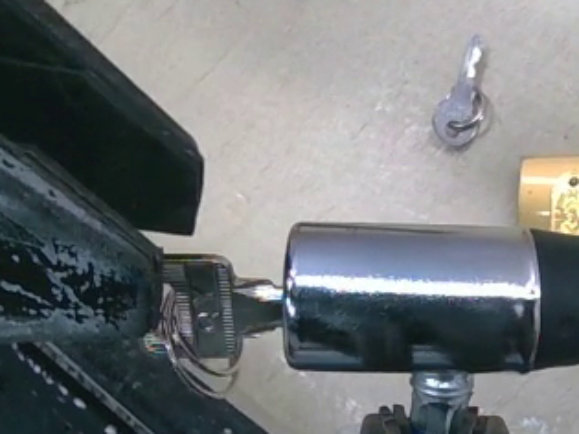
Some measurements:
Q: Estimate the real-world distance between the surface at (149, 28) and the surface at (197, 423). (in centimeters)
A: ~14.9 cm
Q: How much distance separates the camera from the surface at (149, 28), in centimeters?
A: ~32.4 cm
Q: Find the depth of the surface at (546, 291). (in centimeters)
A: ~11.8 cm
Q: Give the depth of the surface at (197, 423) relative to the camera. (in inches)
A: ~11.4 in
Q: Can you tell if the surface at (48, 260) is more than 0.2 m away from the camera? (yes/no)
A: No
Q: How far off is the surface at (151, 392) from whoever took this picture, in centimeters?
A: ~30.2 cm
